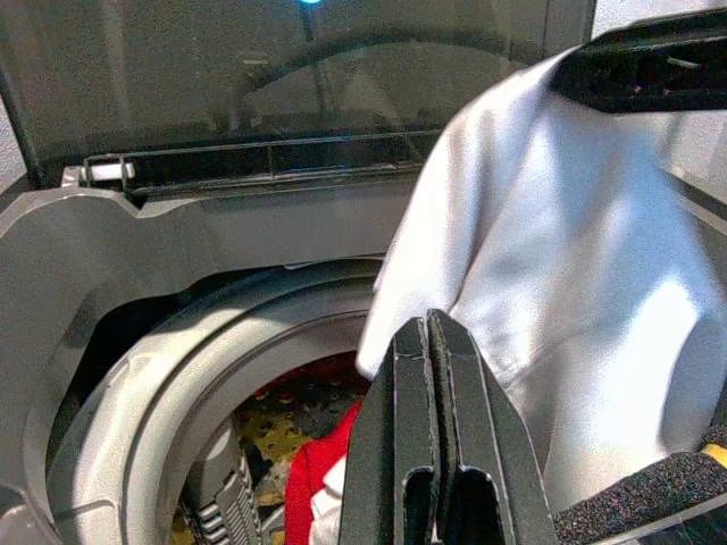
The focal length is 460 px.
Input: whats closer to the camera point (465, 336) or point (686, 93)
Output: point (465, 336)
Input: Find the drum and give the pixel.
Output: (136, 420)
